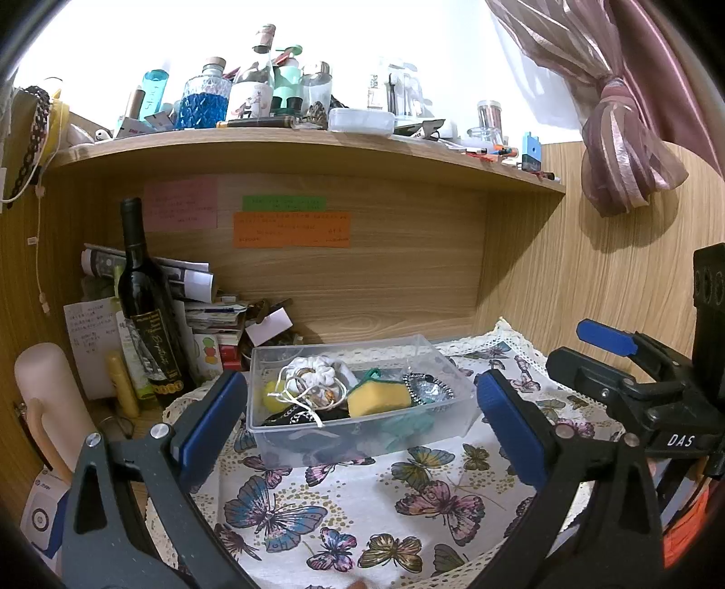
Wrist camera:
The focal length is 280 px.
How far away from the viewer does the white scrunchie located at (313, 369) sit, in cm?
About 28.3 centimetres.
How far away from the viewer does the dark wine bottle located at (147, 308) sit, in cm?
About 24.8 centimetres.
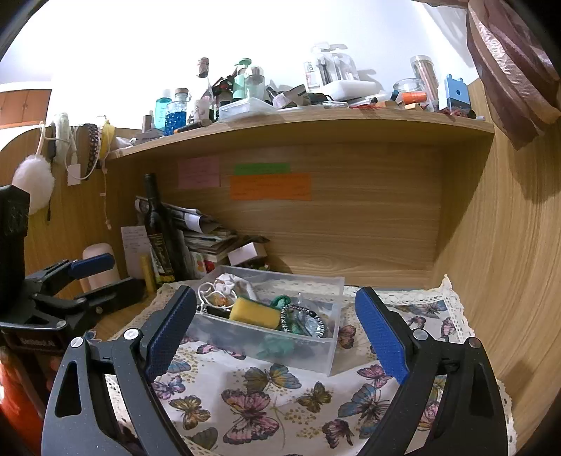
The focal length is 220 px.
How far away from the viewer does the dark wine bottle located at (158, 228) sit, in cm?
About 41.6 centimetres.
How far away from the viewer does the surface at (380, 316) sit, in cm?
About 8.3 centimetres.
